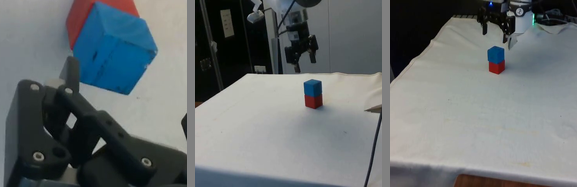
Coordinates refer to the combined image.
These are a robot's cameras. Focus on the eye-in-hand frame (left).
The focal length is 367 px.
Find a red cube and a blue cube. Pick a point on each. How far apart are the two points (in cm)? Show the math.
Red cube: pixel (82, 8), depth ~ 32.4 cm
Blue cube: pixel (114, 46), depth ~ 28.2 cm
Gap across the image ~ 5.0 cm
Depth gap = 32.4 - 28.2 = 4.2 cm
Straight-line distance = sqrt(gap across the image**2 + depth gap**2) = sqrt(5.0**2 + 4.2**2) = 6.5 cm
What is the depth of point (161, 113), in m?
0.484
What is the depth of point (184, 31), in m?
0.397
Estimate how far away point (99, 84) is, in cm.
30.8
